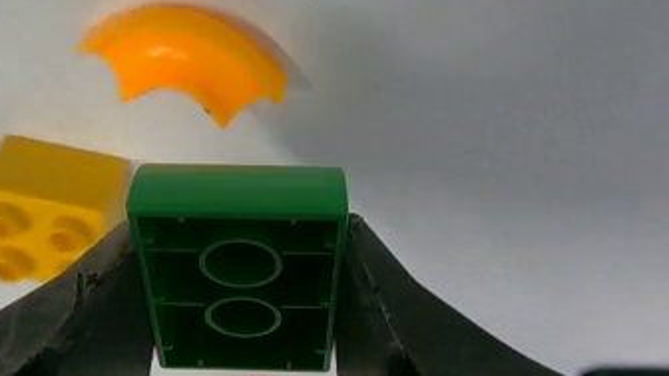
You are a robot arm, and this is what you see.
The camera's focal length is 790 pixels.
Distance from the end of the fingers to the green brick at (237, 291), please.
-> 0.8 in
